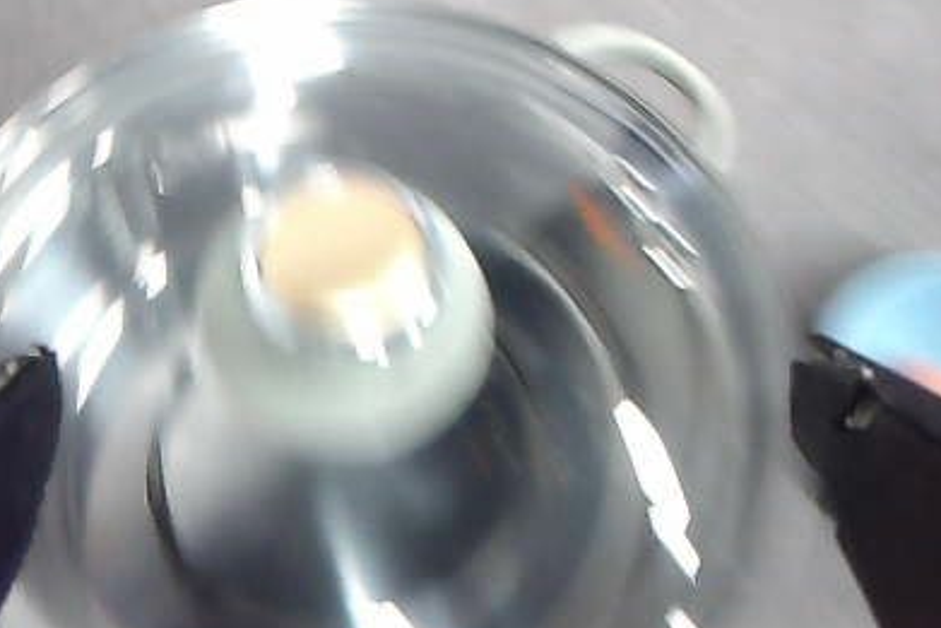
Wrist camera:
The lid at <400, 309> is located 12.6 centimeters from the end effector's fingertips.
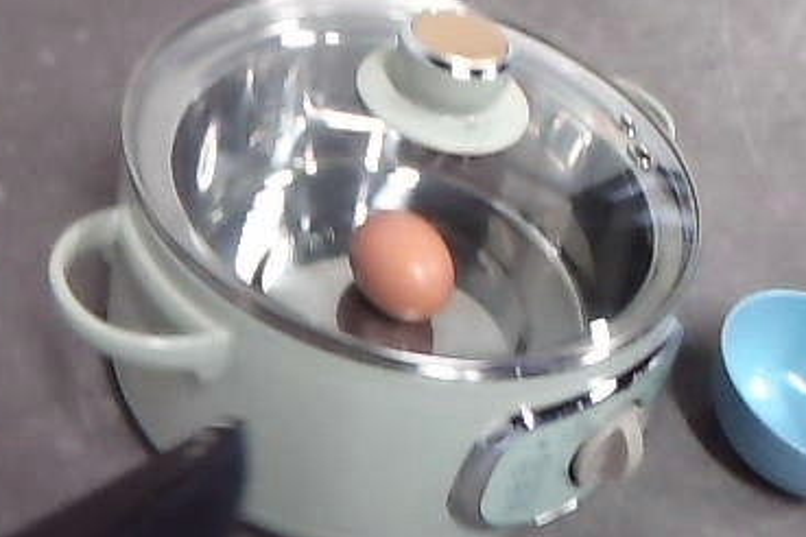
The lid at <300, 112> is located 36.7 centimeters from the end effector's fingertips.
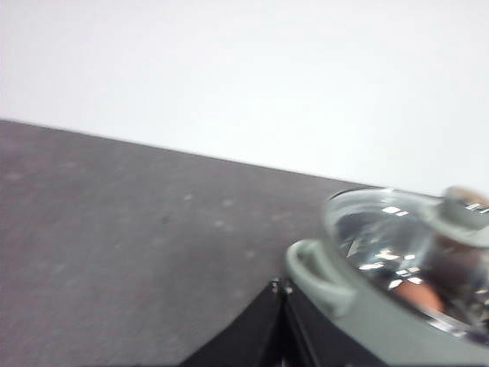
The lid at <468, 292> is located 37.7 centimeters from the end effector's fingertips.
